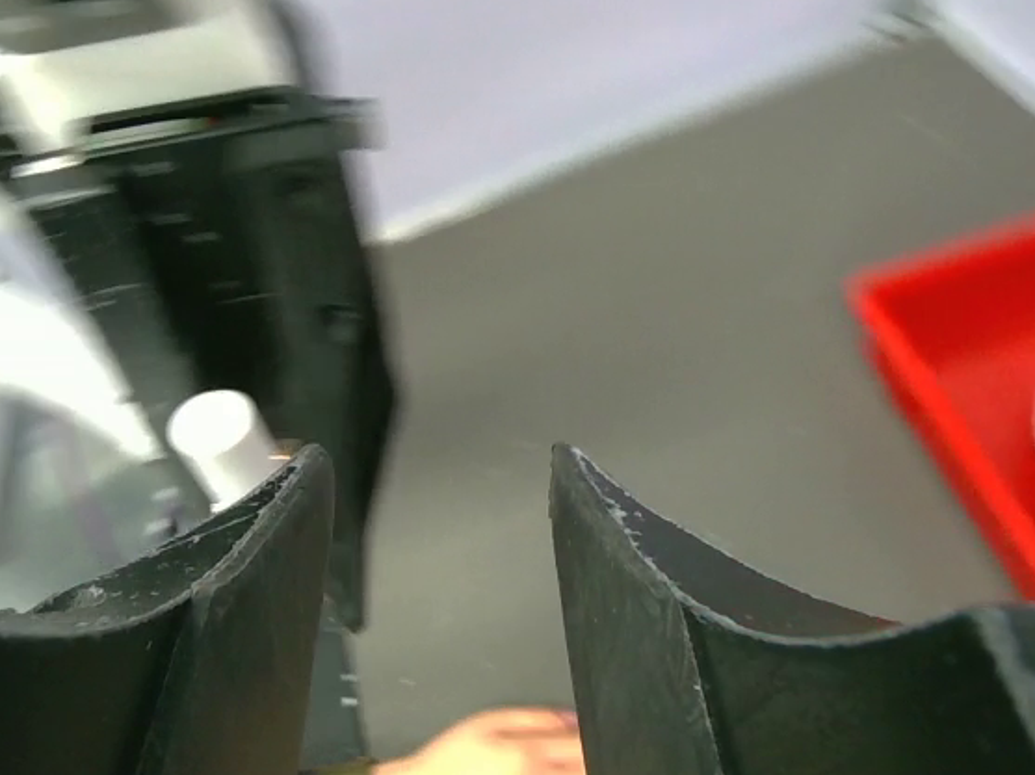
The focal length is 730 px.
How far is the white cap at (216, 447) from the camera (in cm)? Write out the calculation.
Real size ≈ 1.8 cm
Edges: (189, 466), (261, 418)
Size in pixels = sqrt((261 - 189)^2 + (466 - 418)^2) = 87 px
Distance from the camera = focal length * real size / size in pixels = 730 * 1.8 / 87 = 15.1 cm
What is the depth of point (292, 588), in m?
0.109
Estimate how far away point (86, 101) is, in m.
0.162
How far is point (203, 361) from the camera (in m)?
0.186
